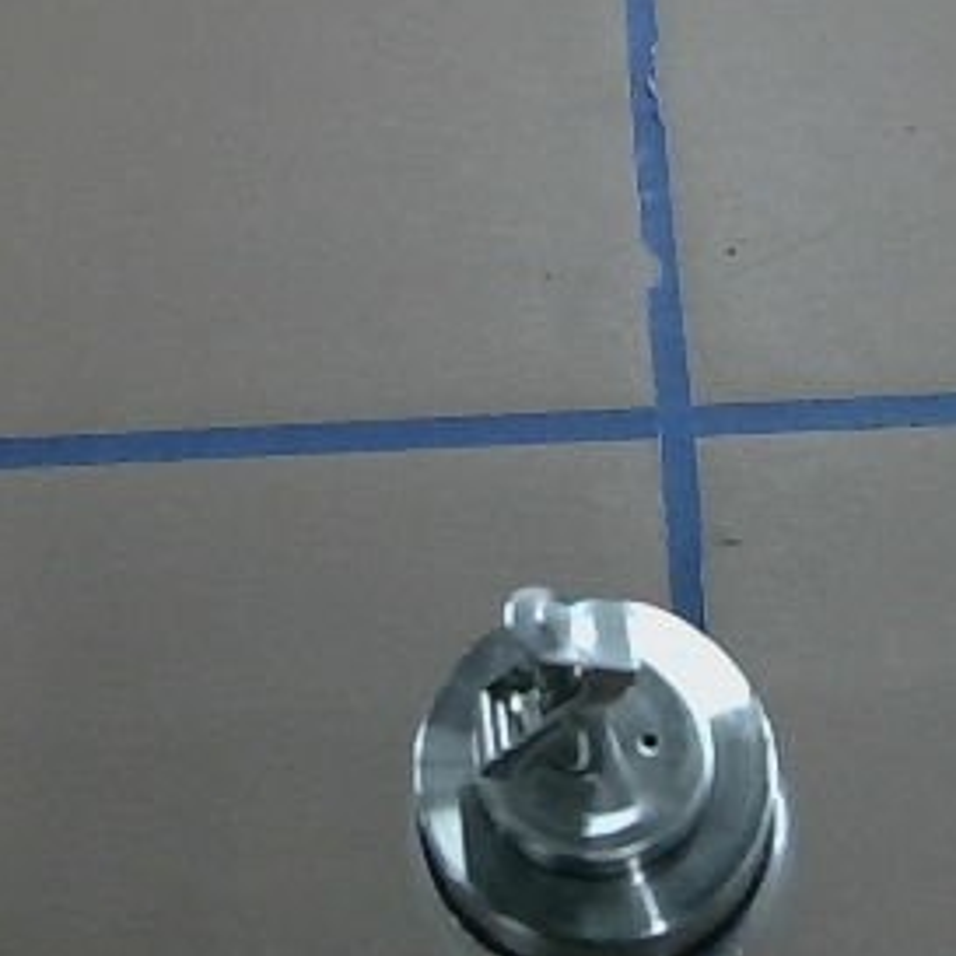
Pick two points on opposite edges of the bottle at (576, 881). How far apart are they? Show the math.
Physical size ≈ 5.2 cm
Endpoints: (438, 906), (790, 843)
Size in pixels = √((790 - 438)² + (906 - 843)²) = 358 px
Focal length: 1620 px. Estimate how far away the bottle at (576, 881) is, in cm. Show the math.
Depth = focal length · physical size / size in pixels = 1620 · 5.2 / 358 = 23.5 cm
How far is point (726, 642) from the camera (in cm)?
41.2
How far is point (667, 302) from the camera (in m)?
0.471
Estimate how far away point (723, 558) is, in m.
0.425
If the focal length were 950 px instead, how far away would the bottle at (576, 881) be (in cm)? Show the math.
Depth = focal length · physical size / size in pixels = 950 · 5.2 / 358 = 13.8 cm
